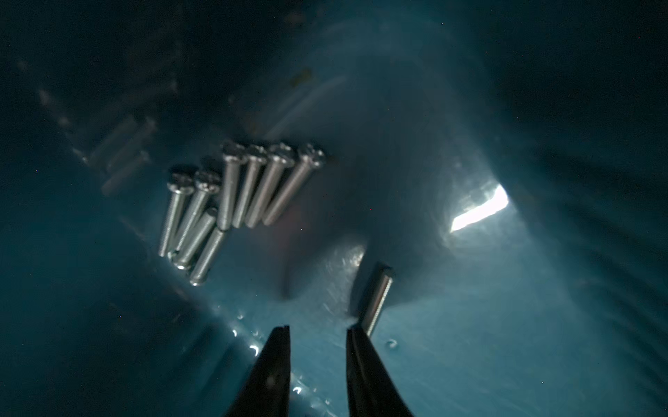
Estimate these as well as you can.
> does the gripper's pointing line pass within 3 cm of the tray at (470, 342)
no
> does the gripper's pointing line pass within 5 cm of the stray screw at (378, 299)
yes
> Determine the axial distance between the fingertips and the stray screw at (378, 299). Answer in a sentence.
The forward offset of the stray screw at (378, 299) from the gripper's fingertips along the gripper's axis is 0.011 m.
